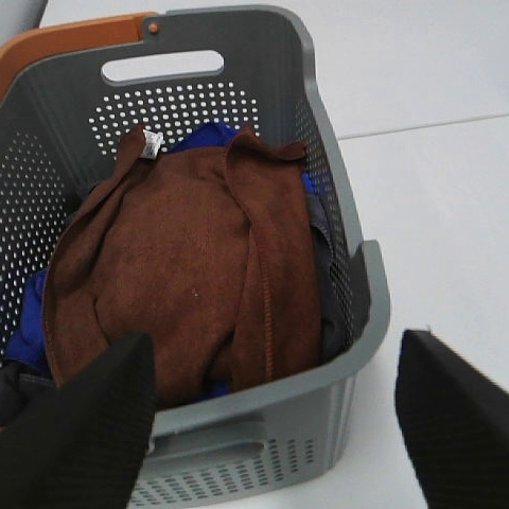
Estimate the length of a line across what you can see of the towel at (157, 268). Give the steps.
Physical size ≈ 18.8 cm
Edges: (51, 268), (316, 268)
Apparent size = 316 - 51 = 265 px
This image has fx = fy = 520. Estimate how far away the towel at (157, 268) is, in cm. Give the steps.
Depth = focal length · physical size / apparent size = 520 · 18.8 / 265 = 36.9 cm
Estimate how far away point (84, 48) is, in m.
0.479
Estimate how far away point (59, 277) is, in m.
0.370
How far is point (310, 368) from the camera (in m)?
0.339
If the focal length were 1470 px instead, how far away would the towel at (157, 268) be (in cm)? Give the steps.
Depth = focal length · physical size / apparent size = 1470 · 18.8 / 265 = 104.3 cm
